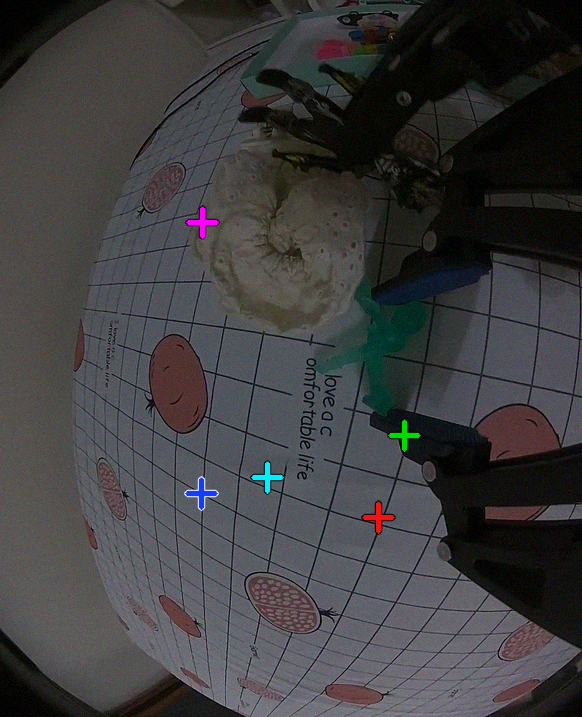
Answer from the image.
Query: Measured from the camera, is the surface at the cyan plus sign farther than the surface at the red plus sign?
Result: Yep.
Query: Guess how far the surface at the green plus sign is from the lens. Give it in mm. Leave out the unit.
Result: 89
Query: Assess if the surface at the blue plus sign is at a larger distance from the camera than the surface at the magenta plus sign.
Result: Yep.
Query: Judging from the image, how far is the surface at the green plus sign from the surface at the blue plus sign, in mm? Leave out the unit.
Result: 152
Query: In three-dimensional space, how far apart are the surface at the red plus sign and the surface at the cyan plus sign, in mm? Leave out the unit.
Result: 68
